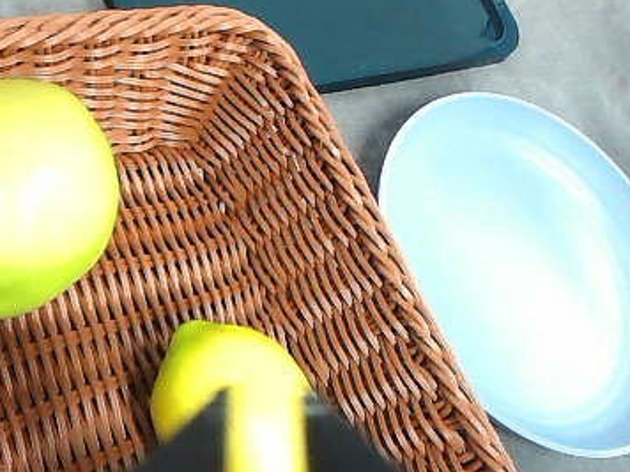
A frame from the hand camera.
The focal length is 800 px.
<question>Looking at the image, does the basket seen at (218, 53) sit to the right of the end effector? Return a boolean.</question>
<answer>False</answer>
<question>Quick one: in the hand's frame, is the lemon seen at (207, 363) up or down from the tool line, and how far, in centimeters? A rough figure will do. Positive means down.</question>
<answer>6</answer>
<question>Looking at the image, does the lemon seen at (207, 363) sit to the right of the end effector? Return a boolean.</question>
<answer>False</answer>
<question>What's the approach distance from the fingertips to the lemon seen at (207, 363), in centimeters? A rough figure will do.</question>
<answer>12</answer>
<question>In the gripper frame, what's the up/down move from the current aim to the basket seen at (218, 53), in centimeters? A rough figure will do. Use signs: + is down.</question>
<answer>-3</answer>
